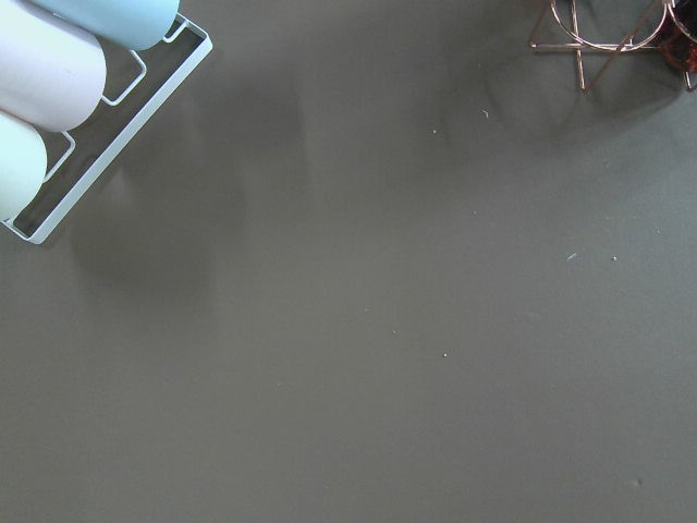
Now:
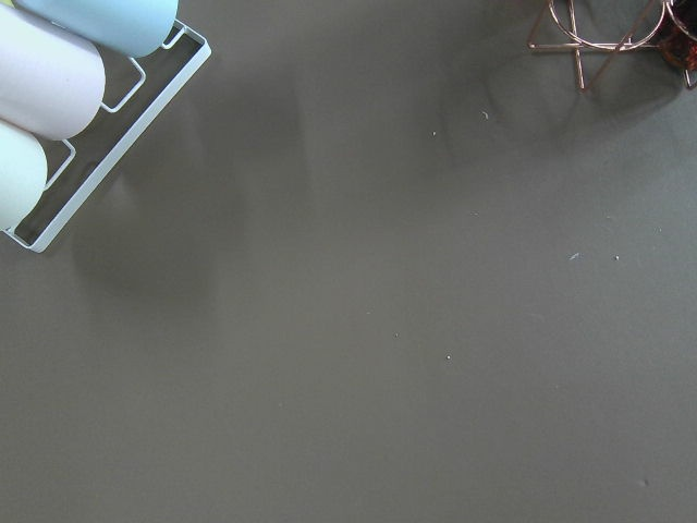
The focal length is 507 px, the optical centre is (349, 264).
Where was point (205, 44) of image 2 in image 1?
[206, 38]
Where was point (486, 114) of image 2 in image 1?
[486, 113]
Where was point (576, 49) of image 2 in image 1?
[577, 49]
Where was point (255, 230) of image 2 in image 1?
[254, 225]
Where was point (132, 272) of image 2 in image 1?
[130, 266]
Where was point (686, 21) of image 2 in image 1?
[687, 23]
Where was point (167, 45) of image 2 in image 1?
[168, 38]
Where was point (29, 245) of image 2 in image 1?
[28, 237]
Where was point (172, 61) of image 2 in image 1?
[173, 55]
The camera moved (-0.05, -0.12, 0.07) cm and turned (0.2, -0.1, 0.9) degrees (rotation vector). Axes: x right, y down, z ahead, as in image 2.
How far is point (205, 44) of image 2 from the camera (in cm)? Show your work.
Same point in image 1: (206, 38)
Lens distortion: small
Corrected for the turn = (206, 38) rotated by (-0.2, 0.1, -0.9) degrees = (204, 42)
Shift in y = 42 - 44 = -2 px, too small to triangulate
Depth by eye ≈ 43.6 cm
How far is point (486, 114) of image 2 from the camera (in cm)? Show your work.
Same point in image 1: (486, 113)
Lens distortion: small
Corrected for the turn = (486, 113) rotated by (-0.2, 0.1, -0.9) degrees = (484, 113)
Shift in x = 484 - 486 = -2 px, too small to triangulate
Depth by eye ≈ 42.4 cm
